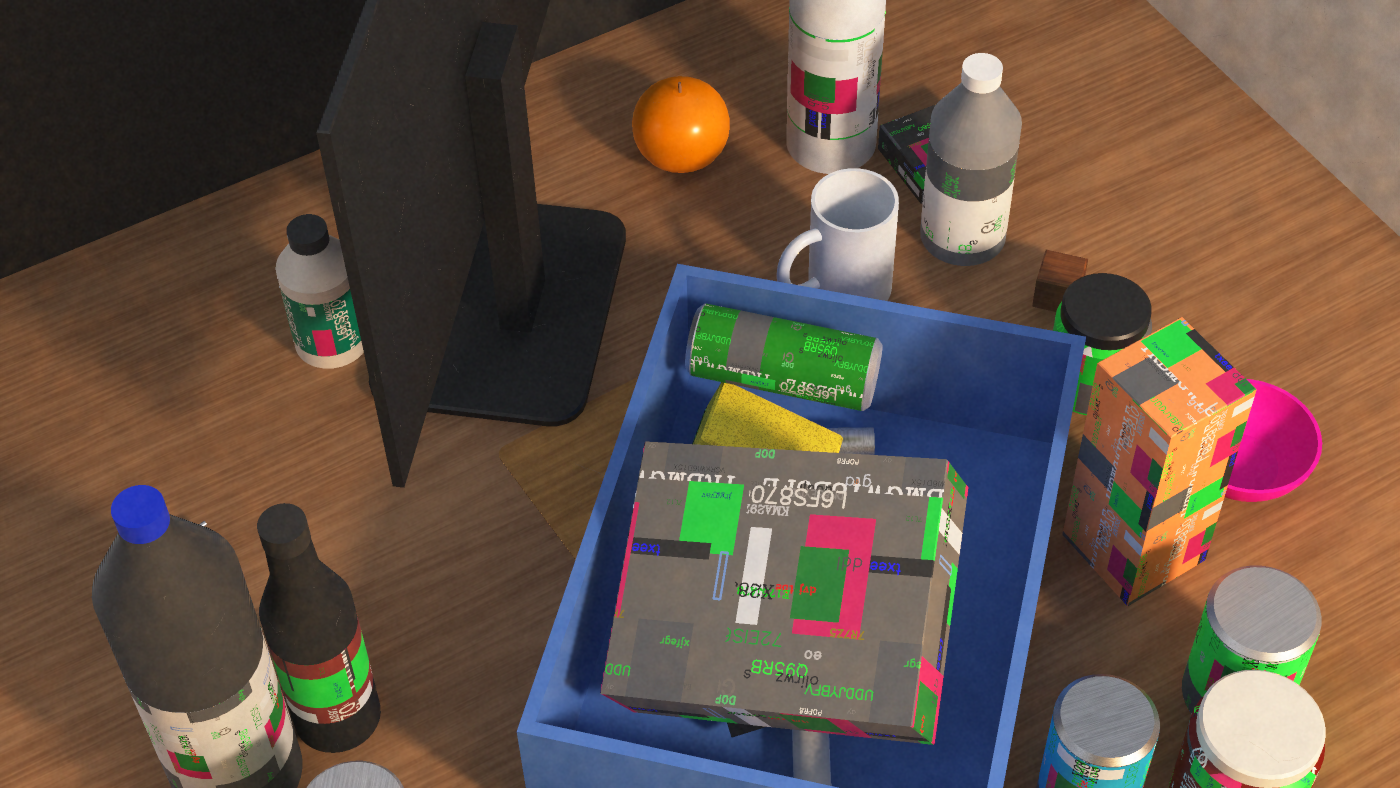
Camera-to-point (x=976, y=511) range?
[A] 8.1 ft
[B] 19.1 ft
[C] 5.2 ft
[D] 12.4 ft

[C] 5.2 ft

Compute the norm of the vector from the cube @ (x=1056, y=278) to the bottle @ (x=970, y=167).
[A] 0.8 ft
[B] 0.4 ft

[B] 0.4 ft

Depth comparison between point (x=614, y=763) and the mug @ (x=844, y=248): which is farther?
[A] point (x=614, y=763)
[B] the mug @ (x=844, y=248)

[B] the mug @ (x=844, y=248)

How far away does the bottle @ (x=970, y=167) sit from the point where this was shot?
[A] 10.6 ft
[B] 5.4 ft

[B] 5.4 ft

In this image, is the cube @ (x=1056, y=278) over 8 ft away from the camera?
[A] Yes
[B] No

[B] No

Find the distance between point (x=346, y=192) and the camera.
[A] 8.6 ft
[B] 4.1 ft

[B] 4.1 ft

Find the depth of point (x=515, y=564).
[A] 2.8 ft
[B] 1.5 ft
[C] 5.2 ft
[D] 9.7 ft

[C] 5.2 ft

